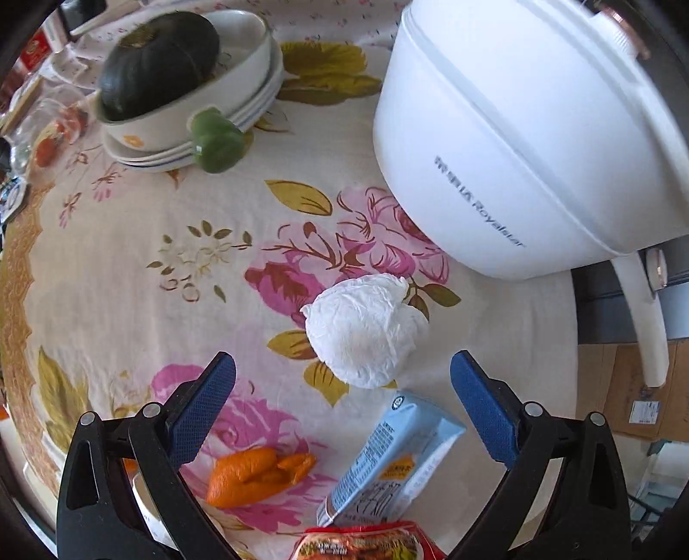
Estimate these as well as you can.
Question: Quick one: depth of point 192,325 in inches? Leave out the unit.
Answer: 6.4

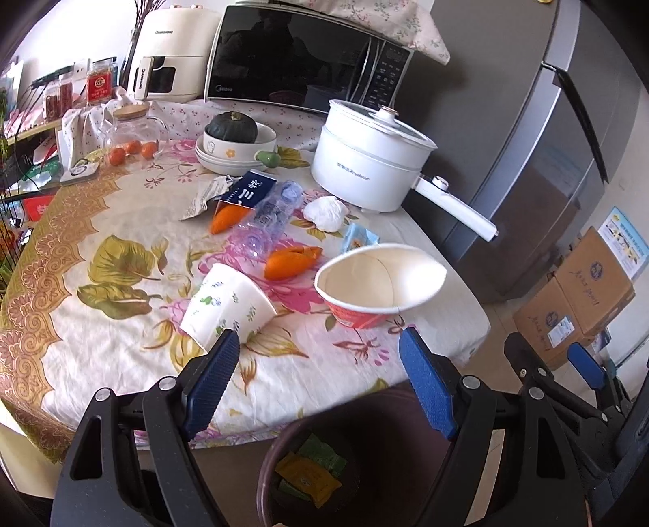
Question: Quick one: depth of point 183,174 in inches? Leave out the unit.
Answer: 16.2

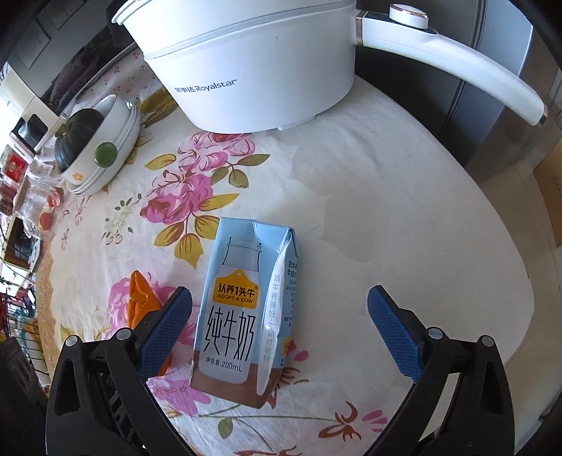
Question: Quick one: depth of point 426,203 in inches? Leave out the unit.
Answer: 5.8

